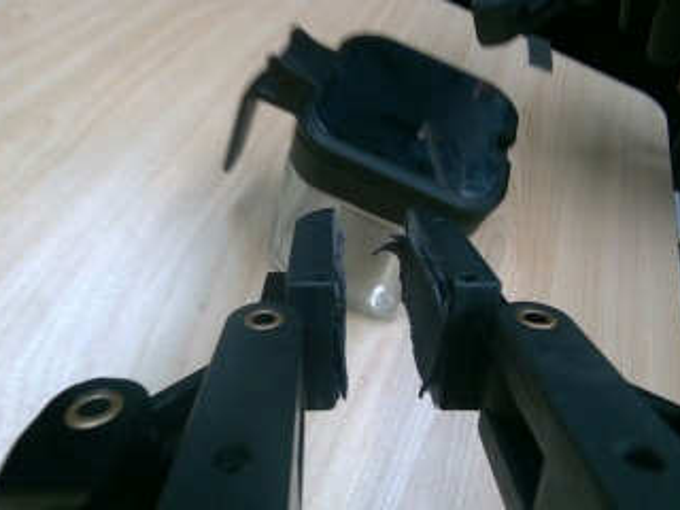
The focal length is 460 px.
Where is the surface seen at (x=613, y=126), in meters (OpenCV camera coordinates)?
(0.209, -0.099, 0.353)

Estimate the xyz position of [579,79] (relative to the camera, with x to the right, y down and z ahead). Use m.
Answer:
(0.196, -0.144, 0.377)

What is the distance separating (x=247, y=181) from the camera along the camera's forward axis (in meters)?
0.24

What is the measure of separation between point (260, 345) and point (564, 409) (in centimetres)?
4.0

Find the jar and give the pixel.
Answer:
[398,128]

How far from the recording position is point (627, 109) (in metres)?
0.37

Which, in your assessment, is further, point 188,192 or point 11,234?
point 188,192

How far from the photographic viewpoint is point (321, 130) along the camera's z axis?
0.15m

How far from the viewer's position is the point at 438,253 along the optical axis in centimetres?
8.6

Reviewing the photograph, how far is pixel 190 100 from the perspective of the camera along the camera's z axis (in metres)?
0.26

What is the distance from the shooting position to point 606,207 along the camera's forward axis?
0.30 metres

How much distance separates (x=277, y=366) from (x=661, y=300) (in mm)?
282

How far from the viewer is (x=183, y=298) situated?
0.650ft

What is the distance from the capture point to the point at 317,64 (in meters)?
0.16

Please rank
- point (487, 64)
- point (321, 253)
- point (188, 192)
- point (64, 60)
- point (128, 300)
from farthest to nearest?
point (487, 64)
point (64, 60)
point (188, 192)
point (128, 300)
point (321, 253)

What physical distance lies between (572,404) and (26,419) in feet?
0.58

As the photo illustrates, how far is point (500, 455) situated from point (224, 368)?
1.76 inches

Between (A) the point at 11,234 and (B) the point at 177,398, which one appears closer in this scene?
(B) the point at 177,398
